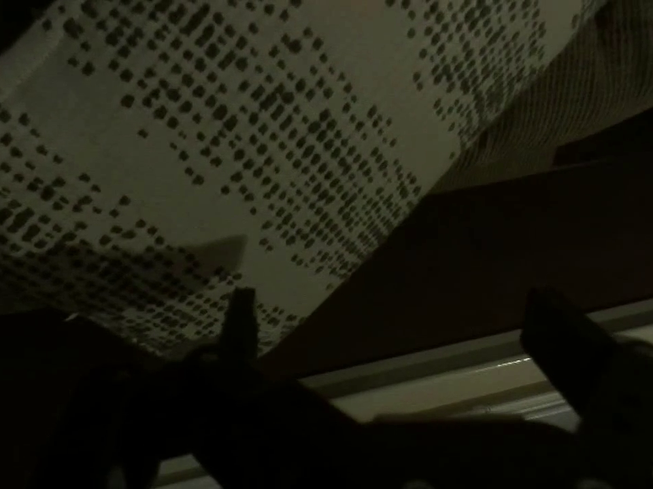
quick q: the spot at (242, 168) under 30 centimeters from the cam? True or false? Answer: true
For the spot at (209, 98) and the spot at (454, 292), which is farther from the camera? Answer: the spot at (454, 292)
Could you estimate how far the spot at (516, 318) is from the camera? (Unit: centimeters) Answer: 79.4 centimeters
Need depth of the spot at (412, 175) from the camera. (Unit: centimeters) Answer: 31.7 centimeters
